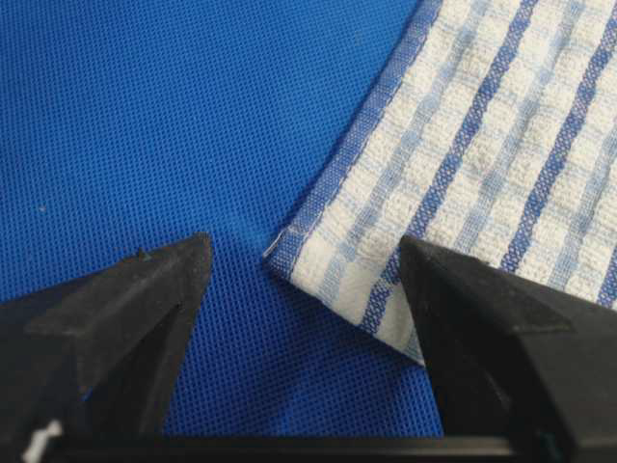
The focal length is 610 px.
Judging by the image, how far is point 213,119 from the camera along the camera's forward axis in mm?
184

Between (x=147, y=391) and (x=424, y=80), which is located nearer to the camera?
(x=147, y=391)

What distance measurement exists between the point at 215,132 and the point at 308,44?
0.134 feet

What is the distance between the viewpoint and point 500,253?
0.17 meters

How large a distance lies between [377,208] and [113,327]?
0.09 m

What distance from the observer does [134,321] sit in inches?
4.45

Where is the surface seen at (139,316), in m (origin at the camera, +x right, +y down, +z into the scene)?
(-0.030, 0.017, 0.115)

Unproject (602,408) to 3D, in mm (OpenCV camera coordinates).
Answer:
(44, 26, 88)

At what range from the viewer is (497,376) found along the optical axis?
0.10 metres

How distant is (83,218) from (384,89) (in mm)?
97

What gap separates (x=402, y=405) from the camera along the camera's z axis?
164 mm

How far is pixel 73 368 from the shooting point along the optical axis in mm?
91

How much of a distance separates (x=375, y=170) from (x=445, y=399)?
75 millimetres

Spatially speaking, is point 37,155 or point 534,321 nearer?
point 534,321

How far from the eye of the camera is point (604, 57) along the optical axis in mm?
191

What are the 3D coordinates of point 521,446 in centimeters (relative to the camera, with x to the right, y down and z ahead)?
(3.3, 3.2, 9.0)

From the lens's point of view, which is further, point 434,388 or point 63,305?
point 434,388

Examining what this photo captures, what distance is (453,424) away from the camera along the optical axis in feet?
0.41

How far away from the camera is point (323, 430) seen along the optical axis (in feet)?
0.53

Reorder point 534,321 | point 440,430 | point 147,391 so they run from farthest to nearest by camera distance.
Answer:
1. point 440,430
2. point 147,391
3. point 534,321

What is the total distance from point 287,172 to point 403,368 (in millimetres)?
65

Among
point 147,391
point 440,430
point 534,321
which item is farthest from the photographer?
point 440,430

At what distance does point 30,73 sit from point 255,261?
0.09m
